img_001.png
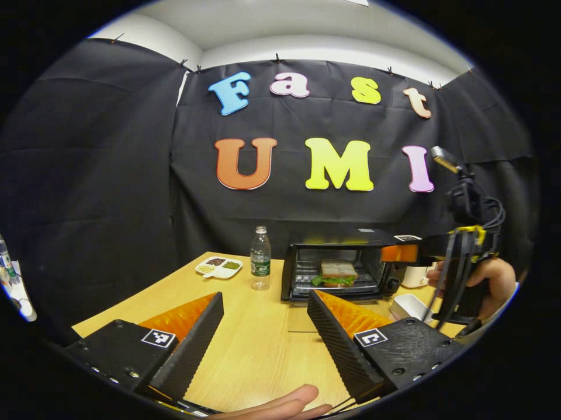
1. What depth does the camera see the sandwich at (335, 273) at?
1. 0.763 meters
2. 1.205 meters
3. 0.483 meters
3. 0.483 meters
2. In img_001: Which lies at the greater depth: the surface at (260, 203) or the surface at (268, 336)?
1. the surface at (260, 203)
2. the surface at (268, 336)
1. the surface at (260, 203)
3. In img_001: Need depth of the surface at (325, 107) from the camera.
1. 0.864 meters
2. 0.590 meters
1. 0.864 meters
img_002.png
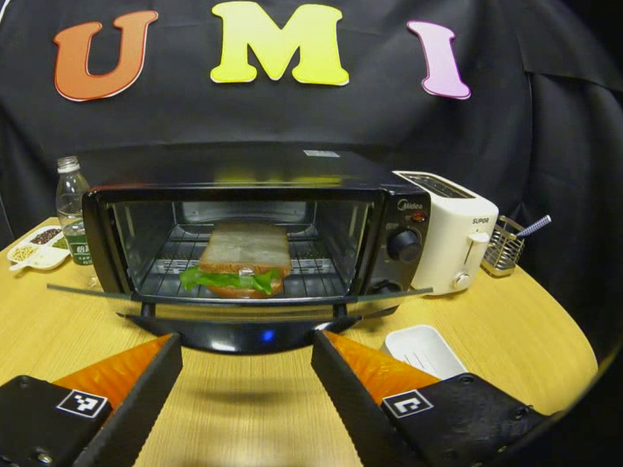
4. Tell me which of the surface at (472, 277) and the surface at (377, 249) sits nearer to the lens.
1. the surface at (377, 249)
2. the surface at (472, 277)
1. the surface at (377, 249)
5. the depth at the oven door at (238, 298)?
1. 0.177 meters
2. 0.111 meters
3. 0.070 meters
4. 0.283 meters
4. 0.283 meters
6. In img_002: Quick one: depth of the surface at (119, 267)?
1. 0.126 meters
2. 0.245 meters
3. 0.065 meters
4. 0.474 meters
2. 0.245 meters
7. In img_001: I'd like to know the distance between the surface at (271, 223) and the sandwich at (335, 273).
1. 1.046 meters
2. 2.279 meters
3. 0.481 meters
3. 0.481 meters
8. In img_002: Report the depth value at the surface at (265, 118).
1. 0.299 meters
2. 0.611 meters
2. 0.611 meters
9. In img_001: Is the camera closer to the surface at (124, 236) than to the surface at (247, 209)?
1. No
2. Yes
2. Yes
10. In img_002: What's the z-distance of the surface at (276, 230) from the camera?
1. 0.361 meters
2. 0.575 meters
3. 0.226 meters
1. 0.361 meters
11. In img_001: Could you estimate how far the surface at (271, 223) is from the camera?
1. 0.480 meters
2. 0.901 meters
2. 0.901 meters
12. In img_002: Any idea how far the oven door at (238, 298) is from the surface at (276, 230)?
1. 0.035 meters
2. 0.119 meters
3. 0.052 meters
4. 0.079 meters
2. 0.119 meters
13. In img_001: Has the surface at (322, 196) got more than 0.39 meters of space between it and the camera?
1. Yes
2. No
1. Yes
